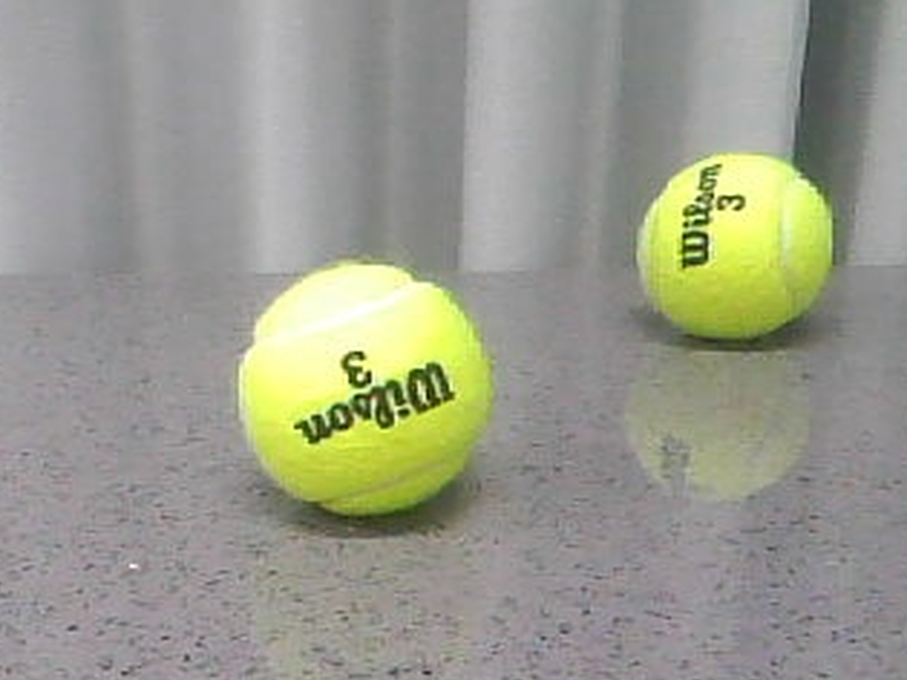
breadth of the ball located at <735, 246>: 6.5 centimeters
